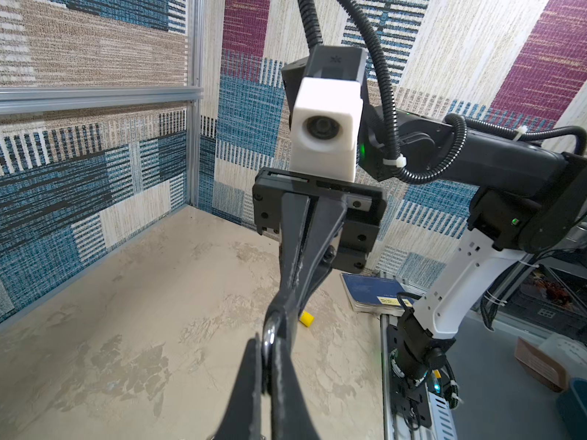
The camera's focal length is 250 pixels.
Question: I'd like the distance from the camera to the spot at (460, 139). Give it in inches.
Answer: 10.6

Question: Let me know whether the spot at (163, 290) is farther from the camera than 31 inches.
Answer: No

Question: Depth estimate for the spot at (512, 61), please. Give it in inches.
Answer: 21.7

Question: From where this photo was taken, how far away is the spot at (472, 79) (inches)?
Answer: 22.8

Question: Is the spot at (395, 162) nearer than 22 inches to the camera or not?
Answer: Yes

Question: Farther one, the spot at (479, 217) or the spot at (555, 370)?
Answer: spot at (555, 370)

